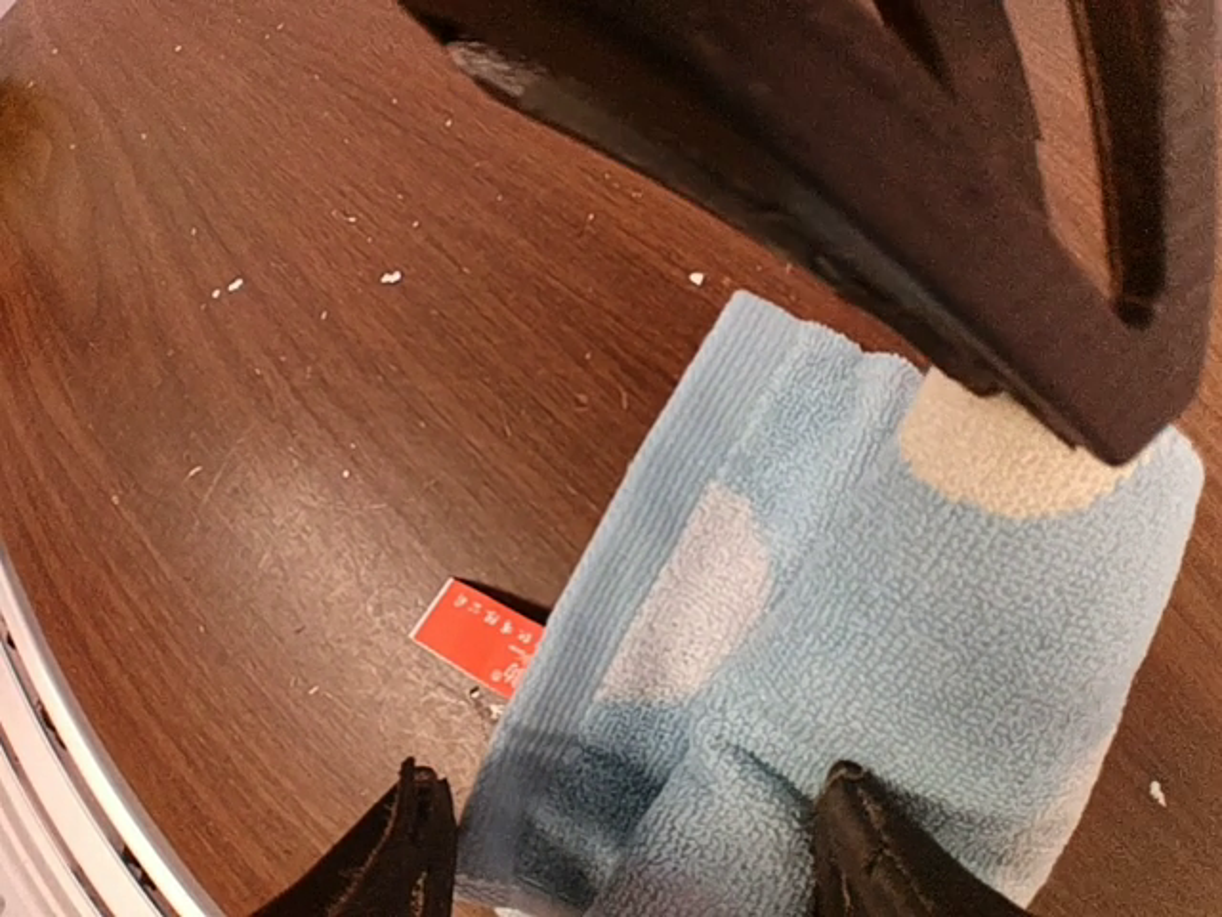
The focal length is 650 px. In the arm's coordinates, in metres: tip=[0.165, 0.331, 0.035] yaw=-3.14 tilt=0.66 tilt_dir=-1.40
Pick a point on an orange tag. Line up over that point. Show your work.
Orange tag: at (464, 629)
Spot straight below the gripper: (636, 790)
Error right in the image ≈ -0.036 m
Error up in the image ≈ 0.026 m
Image right, in the arm's axes = (cos(yaw), sin(yaw)) = (cos(-3.14), sin(-3.14)) = (-1.000, -0.002)
Image up, in the arm's axes = (-sin(yaw), cos(yaw)) = (0.002, -1.000)
Move = error right * image right + error up * image up = -0.036 * (-1.000, -0.002) + 0.026 * (0.002, -1.000) = (0.036, -0.026) m
Target = tip + move = (0.165, 0.331) + (0.036, -0.026) = (0.201, 0.305) m
Length of the move = sqrt(0.036^2 + (-0.026)^2) = 0.044 m
Lined up before moving (within 0.02 m)? 0.044 >= 0.02, so no
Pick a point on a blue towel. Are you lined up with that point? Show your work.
Blue towel: at (850, 558)
Spot straight below the gripper: (636, 790)
Error right in the image ≈ 0.034 m
Error up in the image ≈ 0.037 m
Image right, in the arm's axes = (cos(yaw), sin(yaw)) = (cos(-3.14), sin(-3.14)) = (-1.000, -0.002)
Image up, in the arm's axes = (-sin(yaw), cos(yaw)) = (0.002, -1.000)
Move = error right * image right + error up * image up = 0.034 * (-1.000, -0.002) + 0.037 * (0.002, -1.000) = (-0.034, -0.037) m
Target = tip + move = (0.165, 0.331) + (-0.034, -0.037) = (0.131, 0.294) m
Length of the move = sqrt((-0.034)^2 + (-0.037)^2) = 0.050 m
Lined up (within 0.02 m)? 0.050 >= 0.02, so no
